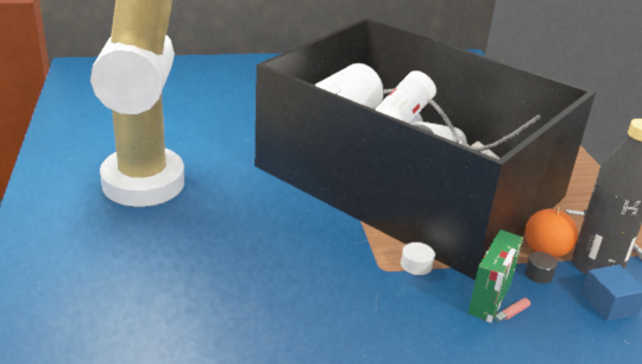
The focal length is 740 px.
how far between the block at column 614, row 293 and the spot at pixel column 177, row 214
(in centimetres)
roughly 55.7 centimetres
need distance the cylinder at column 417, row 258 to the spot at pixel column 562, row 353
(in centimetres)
roughly 19.6 centimetres
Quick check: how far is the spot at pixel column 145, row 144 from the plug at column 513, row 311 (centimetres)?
roughly 51.8 centimetres
